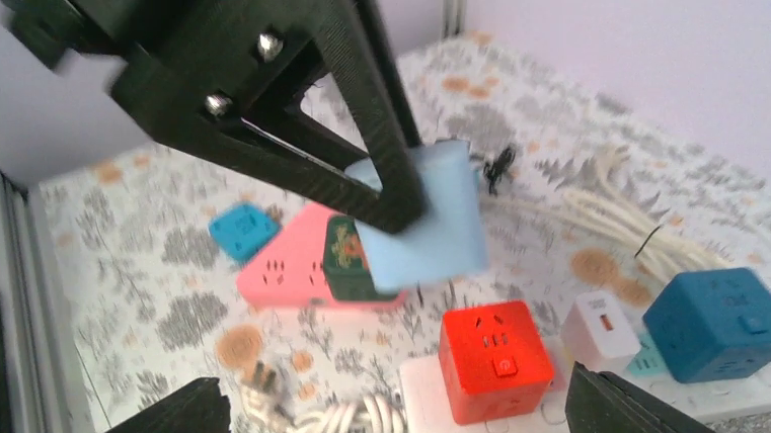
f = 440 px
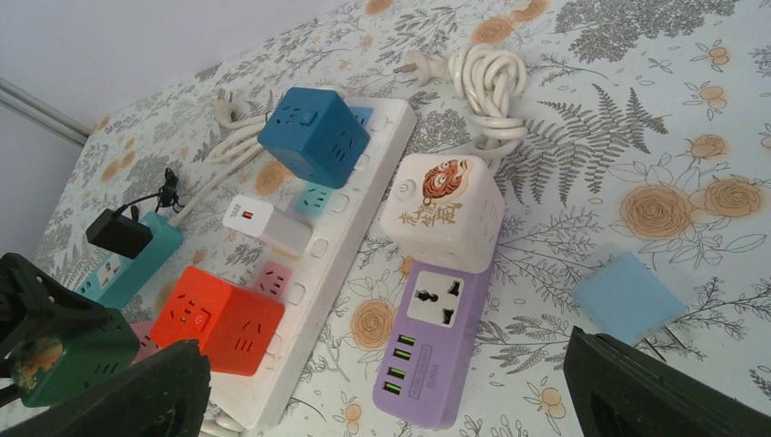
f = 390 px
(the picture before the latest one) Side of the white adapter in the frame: right.
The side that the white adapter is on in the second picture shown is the left.
